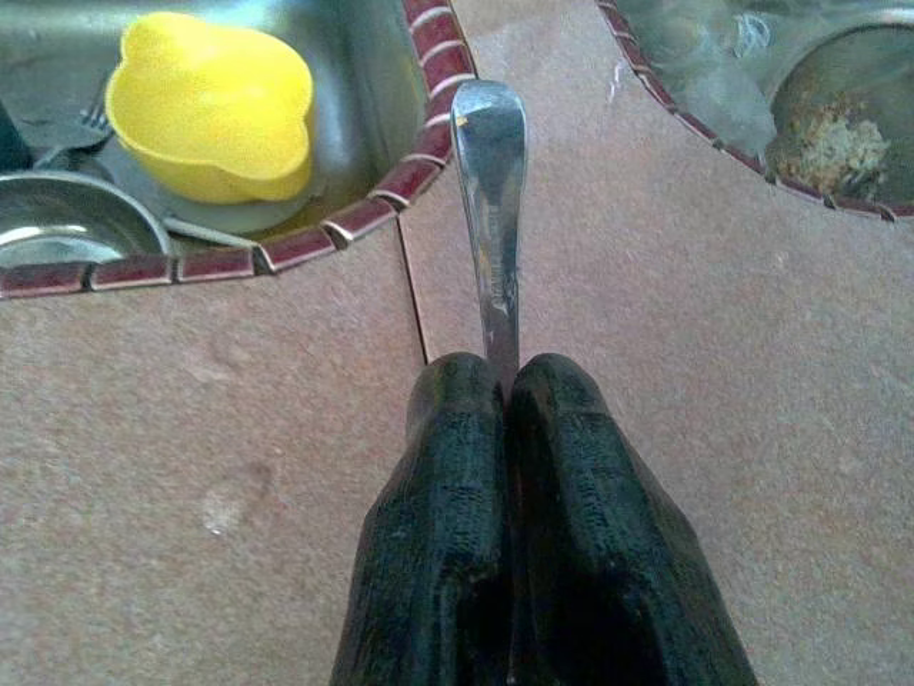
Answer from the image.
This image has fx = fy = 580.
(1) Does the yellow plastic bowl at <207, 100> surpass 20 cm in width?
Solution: No.
